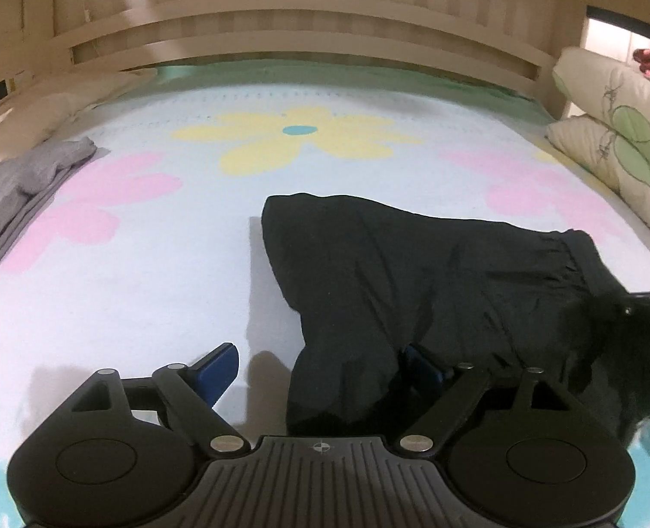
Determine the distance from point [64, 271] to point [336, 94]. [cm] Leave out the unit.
60.5
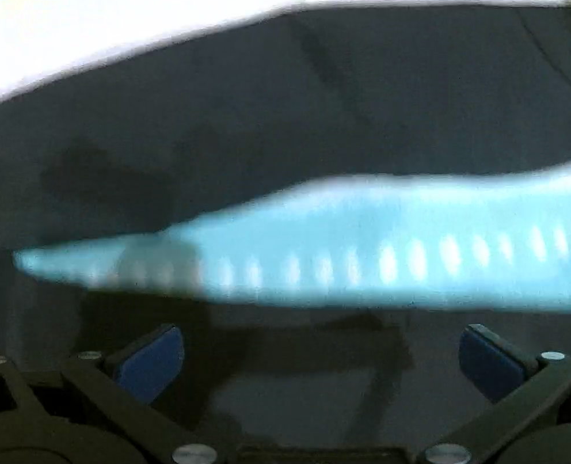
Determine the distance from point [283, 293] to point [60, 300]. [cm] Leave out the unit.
14.2
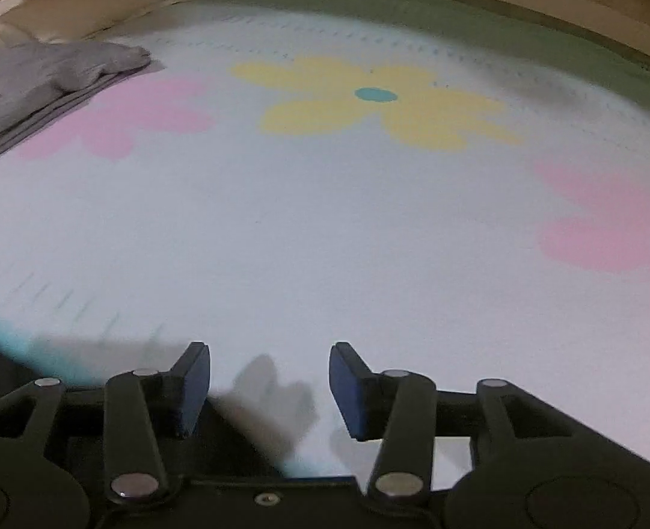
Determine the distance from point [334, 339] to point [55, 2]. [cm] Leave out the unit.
81.2
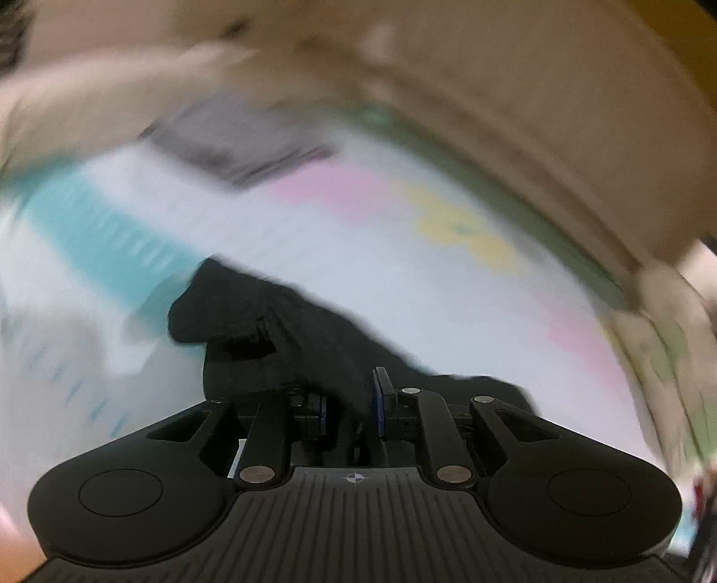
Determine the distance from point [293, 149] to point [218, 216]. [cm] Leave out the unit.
21.7
